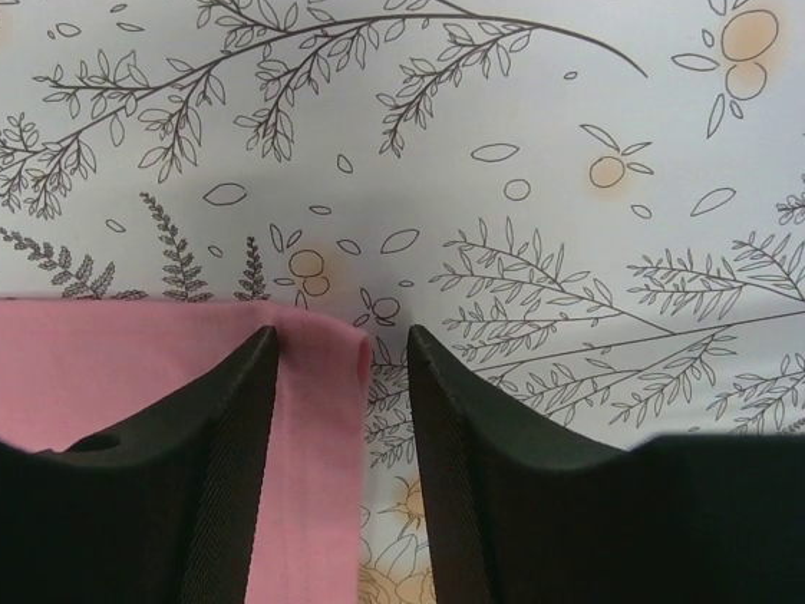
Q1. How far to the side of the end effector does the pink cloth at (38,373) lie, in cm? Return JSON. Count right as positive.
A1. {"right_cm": -8}

